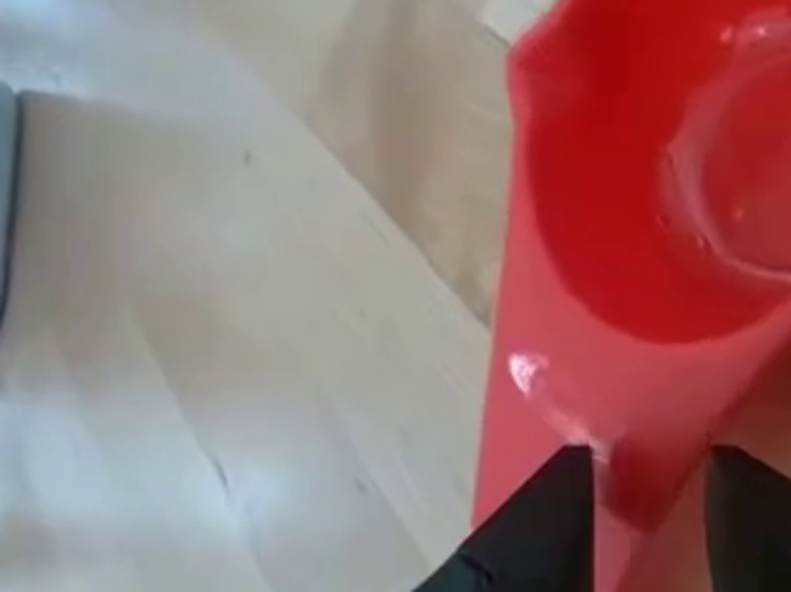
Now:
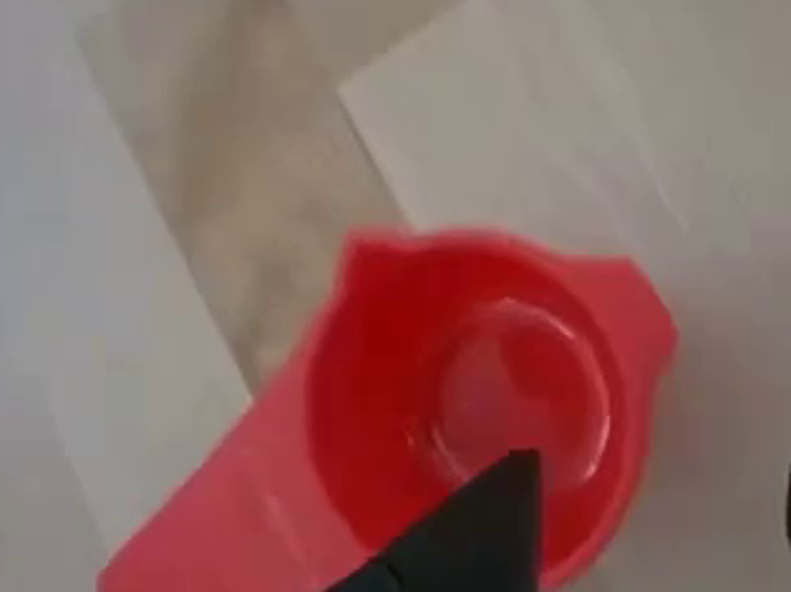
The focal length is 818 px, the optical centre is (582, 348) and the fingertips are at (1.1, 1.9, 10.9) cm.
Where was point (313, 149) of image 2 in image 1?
[475, 78]
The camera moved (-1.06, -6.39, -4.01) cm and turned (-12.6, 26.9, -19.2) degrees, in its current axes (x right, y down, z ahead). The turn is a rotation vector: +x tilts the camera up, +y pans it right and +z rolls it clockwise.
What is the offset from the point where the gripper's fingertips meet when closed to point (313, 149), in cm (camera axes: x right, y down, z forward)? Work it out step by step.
In image 1: (475, 78)
Lens distortion: small
Without the rotation = (475, 78) rotated by (12.6, -26.9, 19.2) degrees = (160, -317)
Parallax in y = -317 − 149 = -466 px
Pixels from centre = -317 − 348 = -665 px
Depth = (focal length × move down − pixels from centre × move ahead) / parallax = (818 × (-6.39) − (-665) × (-4.01)) / (-466) = (-5227.02 − 2666.65) / (-466) = -7893.67 / (-466) = 16.9 cm
Right of the camera = (x − centre x) × depth / focal length = (313 − 582) × 16.9 / 818 = -5.6 cm
Down from the camera = (y − centre y) × depth / focal length = (149 − 348) × 16.9 / 818 = -4.1 cm
Offset = (right, down, depth) − fingertips = (-5.6, -4.1, 16.9) − (1.1, 1.9, 10.9) = (-6.7, -6.0, 6.0) cm
Would the fingertips close on that exact spot? no
